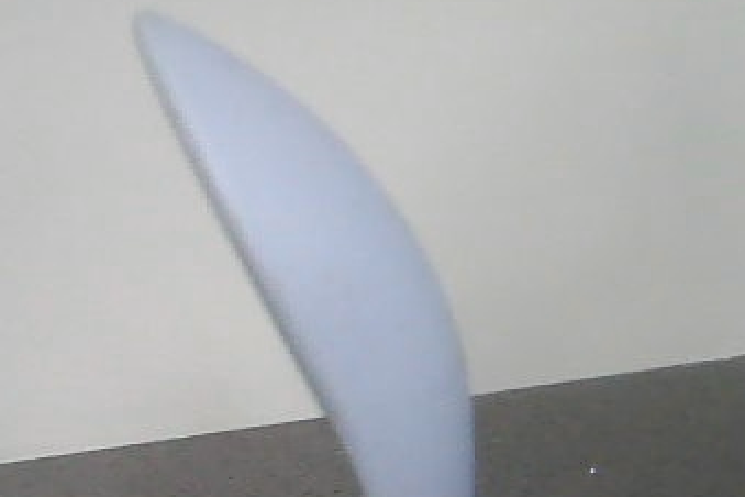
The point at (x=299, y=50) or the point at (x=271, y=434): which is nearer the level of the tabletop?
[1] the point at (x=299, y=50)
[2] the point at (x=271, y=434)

2

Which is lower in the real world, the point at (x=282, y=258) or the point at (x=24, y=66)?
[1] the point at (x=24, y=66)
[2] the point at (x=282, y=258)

1

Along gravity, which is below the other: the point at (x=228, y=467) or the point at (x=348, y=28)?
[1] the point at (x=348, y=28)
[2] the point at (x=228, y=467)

2

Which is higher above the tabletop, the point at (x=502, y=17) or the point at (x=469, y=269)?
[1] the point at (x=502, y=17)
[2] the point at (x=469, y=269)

1

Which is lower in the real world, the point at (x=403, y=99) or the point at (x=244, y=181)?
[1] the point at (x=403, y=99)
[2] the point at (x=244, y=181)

1

